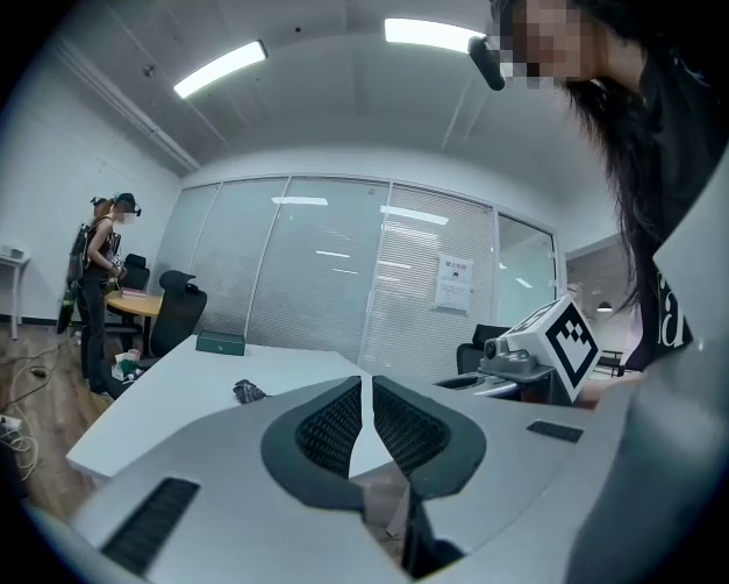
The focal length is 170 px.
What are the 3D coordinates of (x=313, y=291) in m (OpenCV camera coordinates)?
(-0.434, -0.005, 1.454)

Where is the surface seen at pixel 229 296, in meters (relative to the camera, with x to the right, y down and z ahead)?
(-1.330, 0.040, 1.484)

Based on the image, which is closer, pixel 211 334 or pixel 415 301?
pixel 211 334

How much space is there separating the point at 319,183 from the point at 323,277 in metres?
1.001

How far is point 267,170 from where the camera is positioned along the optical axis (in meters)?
1.652

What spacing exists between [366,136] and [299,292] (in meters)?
1.904

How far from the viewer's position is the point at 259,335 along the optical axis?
142.5 cm

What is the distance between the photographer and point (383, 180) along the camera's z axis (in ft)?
5.043

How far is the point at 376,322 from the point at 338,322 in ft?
0.994

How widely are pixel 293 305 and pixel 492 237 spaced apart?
194.8cm

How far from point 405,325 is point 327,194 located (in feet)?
4.637

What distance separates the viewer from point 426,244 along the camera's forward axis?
4.787ft

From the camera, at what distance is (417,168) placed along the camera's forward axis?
1.566 metres

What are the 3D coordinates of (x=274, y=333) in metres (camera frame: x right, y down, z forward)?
(-0.785, 0.363, 1.422)

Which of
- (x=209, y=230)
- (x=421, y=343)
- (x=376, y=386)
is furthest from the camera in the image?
(x=209, y=230)

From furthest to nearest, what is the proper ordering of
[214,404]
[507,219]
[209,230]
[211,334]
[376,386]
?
1. [209,230]
2. [507,219]
3. [211,334]
4. [214,404]
5. [376,386]

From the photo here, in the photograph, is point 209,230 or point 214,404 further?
point 209,230

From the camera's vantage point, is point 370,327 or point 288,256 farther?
point 288,256

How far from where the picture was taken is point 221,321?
1456 millimetres

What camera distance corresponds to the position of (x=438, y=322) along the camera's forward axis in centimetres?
137.2

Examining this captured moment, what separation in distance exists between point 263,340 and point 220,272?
876mm

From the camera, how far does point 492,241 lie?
143.4cm

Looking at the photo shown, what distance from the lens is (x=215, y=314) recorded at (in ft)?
4.818
